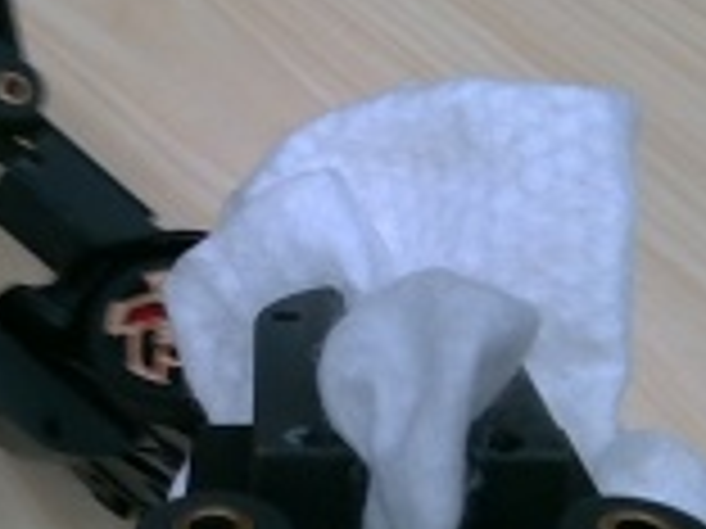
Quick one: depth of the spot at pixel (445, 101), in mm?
Approx. 100 millimetres
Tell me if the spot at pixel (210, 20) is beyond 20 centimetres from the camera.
Yes
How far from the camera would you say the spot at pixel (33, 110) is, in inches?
Approx. 5.6 inches
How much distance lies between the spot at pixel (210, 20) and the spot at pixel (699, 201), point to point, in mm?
Approx. 132 millimetres
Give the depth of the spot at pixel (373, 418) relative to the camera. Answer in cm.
Approx. 8.3 centimetres
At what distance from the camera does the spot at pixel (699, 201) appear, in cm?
Approx. 23.9 centimetres
